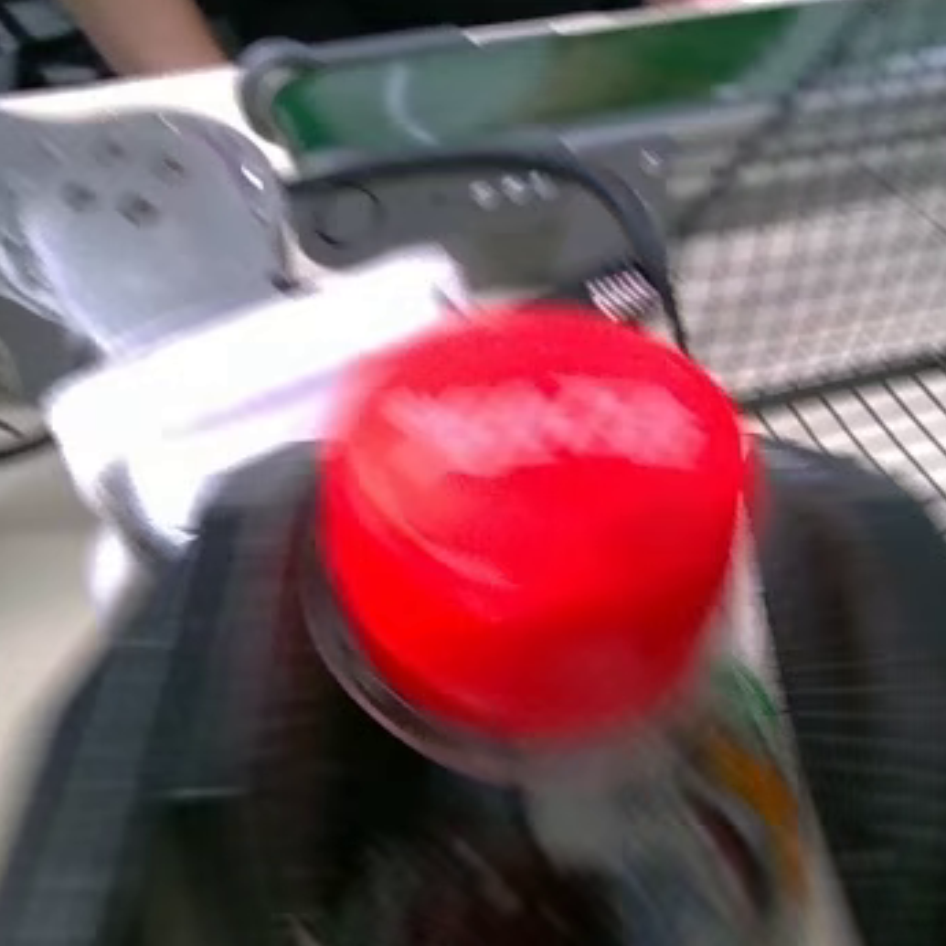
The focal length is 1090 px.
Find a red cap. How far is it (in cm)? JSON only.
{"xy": [536, 486], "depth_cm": 6.9}
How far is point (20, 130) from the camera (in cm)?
21.0
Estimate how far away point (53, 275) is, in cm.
19.1
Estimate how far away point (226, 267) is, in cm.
18.6
